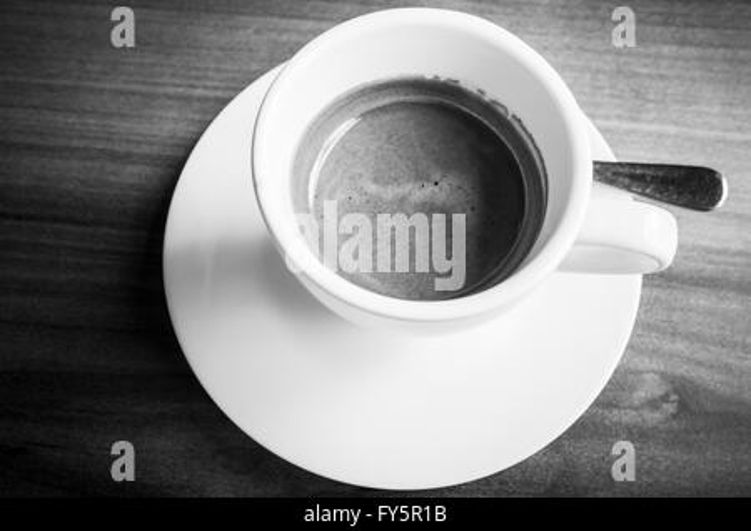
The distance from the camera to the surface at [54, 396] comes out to 0.358 m.
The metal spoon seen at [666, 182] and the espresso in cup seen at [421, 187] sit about 0.061 m from each other.
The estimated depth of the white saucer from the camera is 0.330 m.
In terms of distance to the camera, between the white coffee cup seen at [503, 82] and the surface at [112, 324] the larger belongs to the surface at [112, 324].
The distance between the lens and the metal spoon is 0.317 m.
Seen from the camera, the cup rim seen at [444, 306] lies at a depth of 0.283 m.
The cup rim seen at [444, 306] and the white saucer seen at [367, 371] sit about 0.053 m from each other.
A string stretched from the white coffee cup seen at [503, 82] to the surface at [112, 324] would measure 0.130 m.
